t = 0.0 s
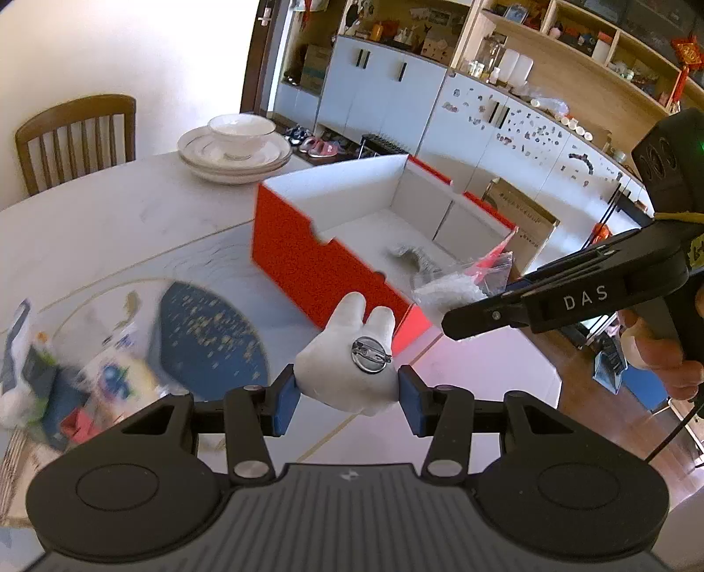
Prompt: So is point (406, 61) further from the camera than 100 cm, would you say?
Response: Yes

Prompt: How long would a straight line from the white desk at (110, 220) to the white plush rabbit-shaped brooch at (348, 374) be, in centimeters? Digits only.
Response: 45.4

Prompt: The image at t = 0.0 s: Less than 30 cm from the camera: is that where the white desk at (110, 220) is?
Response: No

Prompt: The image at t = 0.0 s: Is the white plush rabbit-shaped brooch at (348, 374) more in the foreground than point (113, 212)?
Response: Yes

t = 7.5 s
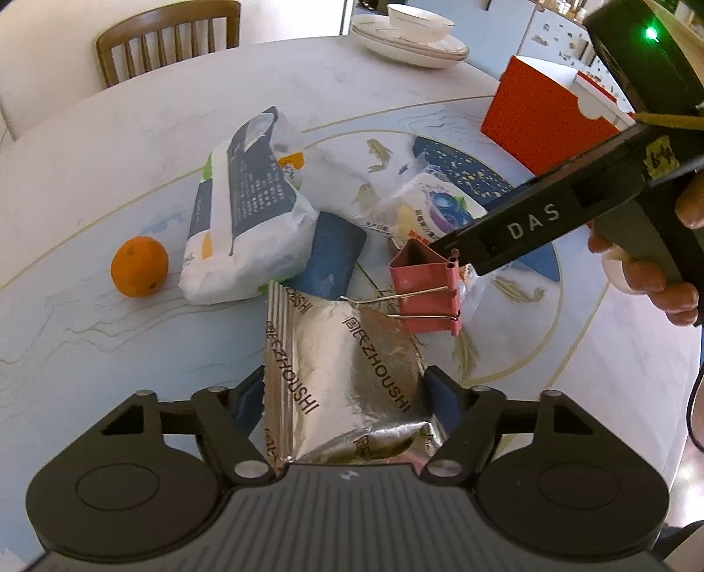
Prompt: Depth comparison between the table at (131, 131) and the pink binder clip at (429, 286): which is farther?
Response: table

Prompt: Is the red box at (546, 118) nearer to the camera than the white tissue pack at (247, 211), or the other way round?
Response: white tissue pack

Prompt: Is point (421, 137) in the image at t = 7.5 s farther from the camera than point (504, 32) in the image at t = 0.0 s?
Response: No

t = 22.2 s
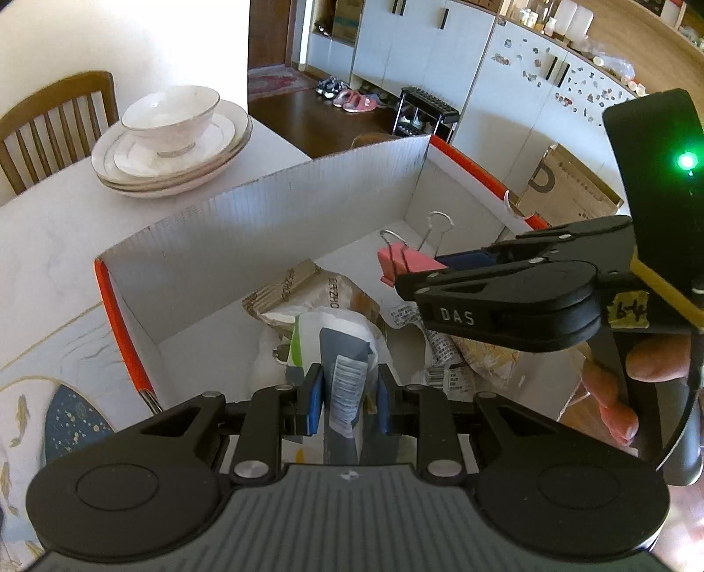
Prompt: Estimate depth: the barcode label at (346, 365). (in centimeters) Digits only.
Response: 12.8

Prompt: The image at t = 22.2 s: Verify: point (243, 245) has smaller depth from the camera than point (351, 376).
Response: No

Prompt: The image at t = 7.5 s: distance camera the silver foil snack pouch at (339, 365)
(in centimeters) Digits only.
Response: 11.1

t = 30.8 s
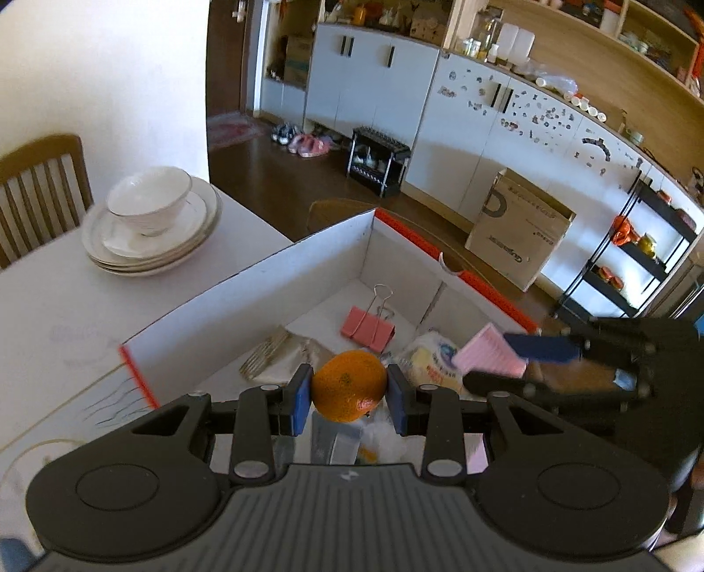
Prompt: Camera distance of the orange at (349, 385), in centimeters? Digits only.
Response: 12.3

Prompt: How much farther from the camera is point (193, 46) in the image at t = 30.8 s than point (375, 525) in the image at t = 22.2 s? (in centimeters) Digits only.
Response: 58.9

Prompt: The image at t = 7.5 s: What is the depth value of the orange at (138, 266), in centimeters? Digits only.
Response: 13.9

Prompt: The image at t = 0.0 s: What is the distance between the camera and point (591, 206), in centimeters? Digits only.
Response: 140.6

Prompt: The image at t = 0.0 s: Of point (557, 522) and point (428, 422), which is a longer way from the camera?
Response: point (428, 422)

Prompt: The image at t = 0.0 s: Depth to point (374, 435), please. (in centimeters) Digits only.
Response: 29.4

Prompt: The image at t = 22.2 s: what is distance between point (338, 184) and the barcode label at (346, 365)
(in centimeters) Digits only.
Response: 17.2

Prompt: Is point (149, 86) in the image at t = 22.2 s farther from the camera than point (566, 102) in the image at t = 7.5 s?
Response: Yes

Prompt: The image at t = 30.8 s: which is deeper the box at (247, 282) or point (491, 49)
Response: point (491, 49)

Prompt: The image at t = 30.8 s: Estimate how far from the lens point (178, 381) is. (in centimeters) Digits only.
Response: 26.5

